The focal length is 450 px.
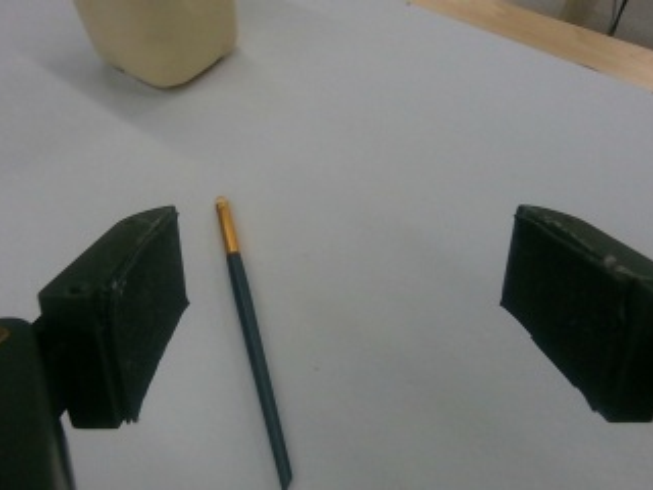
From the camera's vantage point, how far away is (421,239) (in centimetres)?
23.8

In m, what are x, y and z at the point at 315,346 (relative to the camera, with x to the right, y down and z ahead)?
(-0.005, 0.046, 0.202)

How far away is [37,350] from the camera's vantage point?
0.06 metres

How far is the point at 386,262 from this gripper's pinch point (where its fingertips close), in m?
0.12

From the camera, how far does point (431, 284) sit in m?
0.22

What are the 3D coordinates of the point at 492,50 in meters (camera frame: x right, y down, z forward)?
(0.129, -0.151, 0.346)

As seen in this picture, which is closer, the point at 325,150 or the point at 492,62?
the point at 325,150

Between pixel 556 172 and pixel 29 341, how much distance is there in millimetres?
281

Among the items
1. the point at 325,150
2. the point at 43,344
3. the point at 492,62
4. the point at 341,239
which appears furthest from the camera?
the point at 492,62

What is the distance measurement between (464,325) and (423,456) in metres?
0.06

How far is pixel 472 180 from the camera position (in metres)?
0.26

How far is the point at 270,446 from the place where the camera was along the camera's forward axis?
0.579 feet

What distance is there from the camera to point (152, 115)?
28.9cm

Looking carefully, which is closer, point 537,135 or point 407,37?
point 537,135

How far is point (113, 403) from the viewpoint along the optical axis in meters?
0.07

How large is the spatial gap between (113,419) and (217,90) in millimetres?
273

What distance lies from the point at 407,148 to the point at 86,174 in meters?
0.19

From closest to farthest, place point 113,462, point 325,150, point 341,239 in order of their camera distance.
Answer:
1. point 113,462
2. point 341,239
3. point 325,150

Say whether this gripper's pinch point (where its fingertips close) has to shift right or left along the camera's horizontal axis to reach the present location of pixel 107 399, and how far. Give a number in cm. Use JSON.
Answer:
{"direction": "left", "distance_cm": 4.2}

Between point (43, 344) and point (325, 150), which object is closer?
point (43, 344)

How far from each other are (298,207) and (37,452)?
206mm

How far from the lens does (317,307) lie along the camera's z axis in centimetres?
21.3

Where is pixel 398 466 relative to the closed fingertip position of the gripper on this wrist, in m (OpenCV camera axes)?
(0.023, 0.081, 0.062)

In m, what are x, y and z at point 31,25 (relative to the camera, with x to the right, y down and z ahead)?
(-0.237, -0.176, 0.346)

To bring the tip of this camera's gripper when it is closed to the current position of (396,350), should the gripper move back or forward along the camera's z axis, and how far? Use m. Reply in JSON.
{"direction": "forward", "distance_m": 0.089}

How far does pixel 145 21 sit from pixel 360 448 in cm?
25.6

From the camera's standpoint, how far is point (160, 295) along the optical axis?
89 mm
